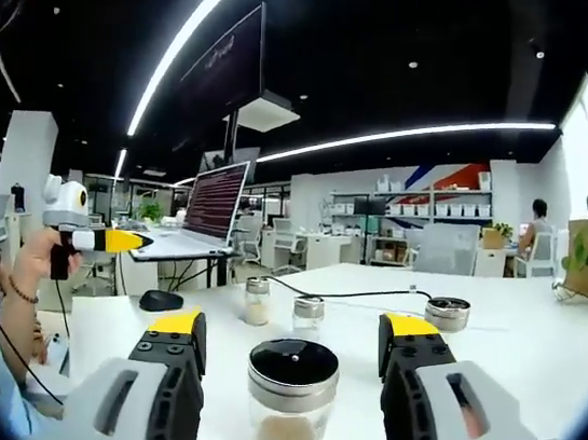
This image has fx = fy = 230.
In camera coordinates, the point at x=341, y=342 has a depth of 1 foot.
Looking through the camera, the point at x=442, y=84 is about 7 feet away.
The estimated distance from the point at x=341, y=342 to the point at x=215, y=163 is 6 feet.
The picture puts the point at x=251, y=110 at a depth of 10 feet.
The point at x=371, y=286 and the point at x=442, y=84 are 9 feet apart.
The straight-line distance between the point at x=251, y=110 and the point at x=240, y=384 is 11 feet.
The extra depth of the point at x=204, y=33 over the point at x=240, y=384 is 4 feet.
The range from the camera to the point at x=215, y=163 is 6 feet.
